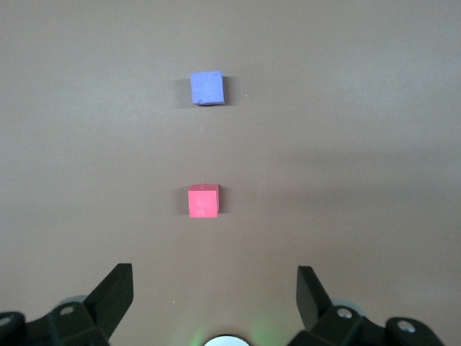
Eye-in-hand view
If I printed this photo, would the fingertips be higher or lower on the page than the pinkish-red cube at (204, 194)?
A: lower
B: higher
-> A
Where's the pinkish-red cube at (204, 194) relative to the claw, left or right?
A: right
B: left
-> B
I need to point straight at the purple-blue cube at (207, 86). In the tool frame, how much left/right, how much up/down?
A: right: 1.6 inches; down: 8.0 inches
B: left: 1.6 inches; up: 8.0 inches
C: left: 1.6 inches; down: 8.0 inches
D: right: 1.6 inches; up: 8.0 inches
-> B
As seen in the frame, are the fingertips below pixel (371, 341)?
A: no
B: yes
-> A
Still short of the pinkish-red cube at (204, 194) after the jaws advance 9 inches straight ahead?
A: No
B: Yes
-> B
